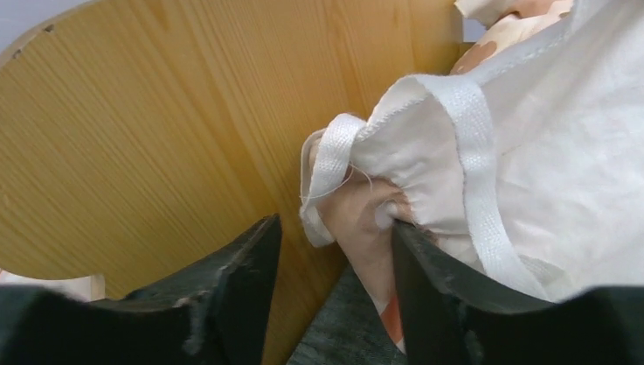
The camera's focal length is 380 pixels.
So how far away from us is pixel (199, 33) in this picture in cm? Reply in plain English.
13.3 centimeters.
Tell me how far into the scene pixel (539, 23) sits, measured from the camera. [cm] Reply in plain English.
It's roughly 23.6 centimeters from the lens.
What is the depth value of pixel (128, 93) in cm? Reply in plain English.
Its depth is about 11.6 centimeters.
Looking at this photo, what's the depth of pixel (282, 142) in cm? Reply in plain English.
Close to 17.7 centimeters.
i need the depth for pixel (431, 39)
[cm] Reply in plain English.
Approximately 30.6 centimeters.
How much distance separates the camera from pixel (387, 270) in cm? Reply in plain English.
It's roughly 13.4 centimeters from the lens.
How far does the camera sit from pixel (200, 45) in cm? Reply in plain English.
Depth: 13.4 centimeters.
